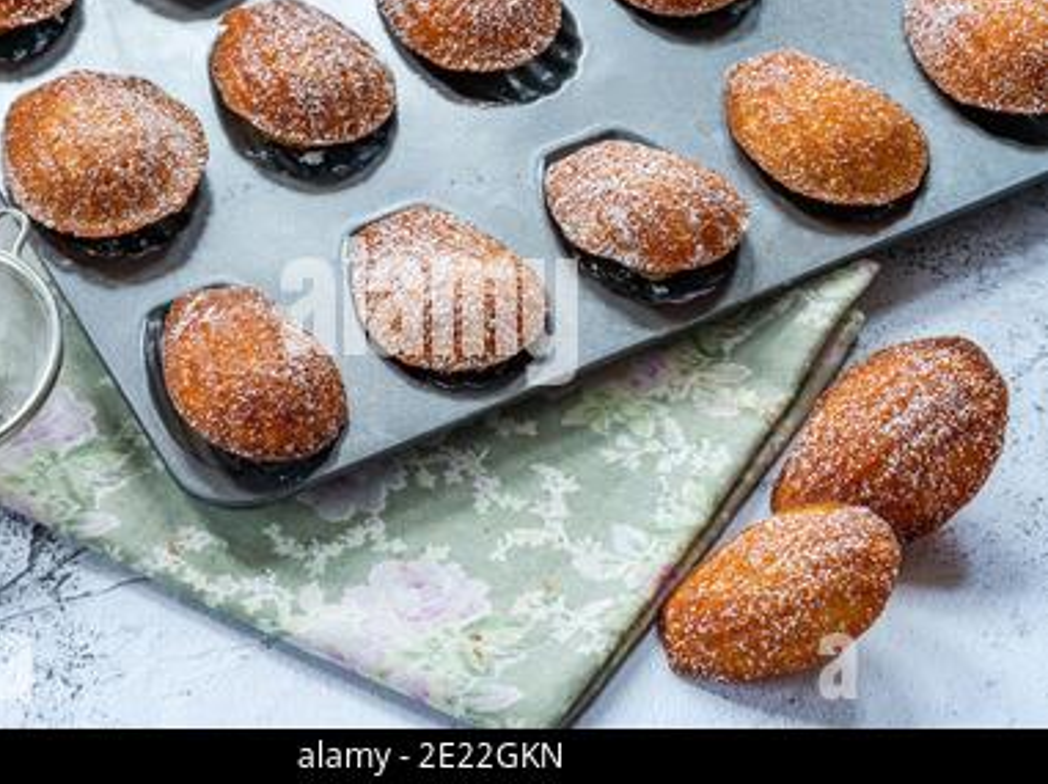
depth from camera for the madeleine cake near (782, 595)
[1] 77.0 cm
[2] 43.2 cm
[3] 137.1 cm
1
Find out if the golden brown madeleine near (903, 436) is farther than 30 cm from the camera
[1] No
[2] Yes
2
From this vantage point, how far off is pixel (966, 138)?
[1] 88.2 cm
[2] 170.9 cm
1
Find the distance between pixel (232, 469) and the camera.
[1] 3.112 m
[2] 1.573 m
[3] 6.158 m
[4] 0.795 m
4
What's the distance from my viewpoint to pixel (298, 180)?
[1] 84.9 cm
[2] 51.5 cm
1
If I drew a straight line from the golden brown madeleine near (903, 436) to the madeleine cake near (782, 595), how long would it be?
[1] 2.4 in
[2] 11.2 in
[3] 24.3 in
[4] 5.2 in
1
